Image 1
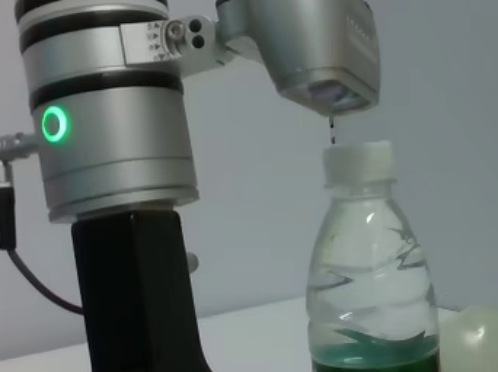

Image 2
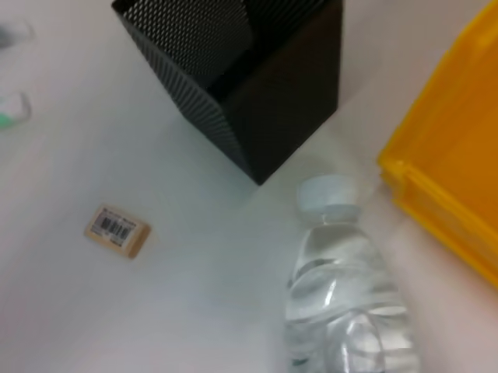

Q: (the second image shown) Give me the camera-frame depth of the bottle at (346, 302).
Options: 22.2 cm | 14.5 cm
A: 22.2 cm
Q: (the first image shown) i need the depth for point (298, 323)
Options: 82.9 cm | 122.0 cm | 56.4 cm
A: 82.9 cm
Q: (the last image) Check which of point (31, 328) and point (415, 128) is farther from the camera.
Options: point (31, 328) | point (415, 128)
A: point (31, 328)
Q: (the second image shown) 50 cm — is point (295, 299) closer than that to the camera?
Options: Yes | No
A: Yes
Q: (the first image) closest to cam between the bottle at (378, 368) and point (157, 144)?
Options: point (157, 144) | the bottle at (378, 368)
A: point (157, 144)
